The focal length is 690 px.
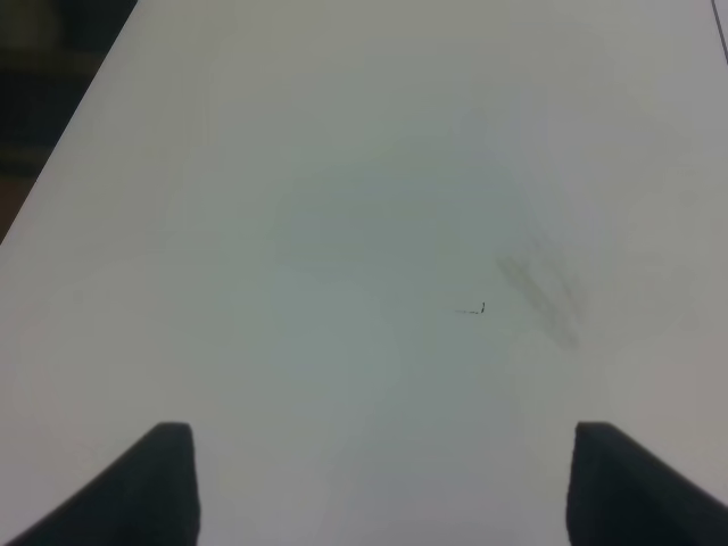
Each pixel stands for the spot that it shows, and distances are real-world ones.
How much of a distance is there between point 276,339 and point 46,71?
2.306 feet

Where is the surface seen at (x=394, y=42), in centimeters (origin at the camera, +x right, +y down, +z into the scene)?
(2.5, -18.2, 55.8)

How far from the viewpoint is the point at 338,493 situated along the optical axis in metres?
0.36

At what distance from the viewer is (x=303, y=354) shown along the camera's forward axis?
16.08 inches

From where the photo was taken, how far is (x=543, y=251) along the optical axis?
437mm

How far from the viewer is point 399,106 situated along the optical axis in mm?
518

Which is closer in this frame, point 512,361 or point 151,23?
point 512,361

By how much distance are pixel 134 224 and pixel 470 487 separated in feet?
0.91

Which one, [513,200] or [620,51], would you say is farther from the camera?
[620,51]

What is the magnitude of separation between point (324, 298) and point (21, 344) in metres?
0.19

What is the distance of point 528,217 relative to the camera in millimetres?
452

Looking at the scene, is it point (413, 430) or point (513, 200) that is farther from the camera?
point (513, 200)

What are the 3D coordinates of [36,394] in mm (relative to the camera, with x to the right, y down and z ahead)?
(-189, 73, 405)

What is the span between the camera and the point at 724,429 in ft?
1.21

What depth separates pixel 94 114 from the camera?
0.53 meters

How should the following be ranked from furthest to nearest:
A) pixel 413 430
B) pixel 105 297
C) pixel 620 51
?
pixel 620 51 → pixel 105 297 → pixel 413 430

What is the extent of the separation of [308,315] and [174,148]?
0.18 meters

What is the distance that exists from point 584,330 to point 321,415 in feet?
0.53

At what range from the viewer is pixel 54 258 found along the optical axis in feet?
1.50

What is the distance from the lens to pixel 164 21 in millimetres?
591

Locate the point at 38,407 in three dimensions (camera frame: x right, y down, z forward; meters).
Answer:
(-0.186, 0.080, 0.401)

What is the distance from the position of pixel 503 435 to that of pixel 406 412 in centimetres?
5.3

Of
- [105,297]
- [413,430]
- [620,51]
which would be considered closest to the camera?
[413,430]
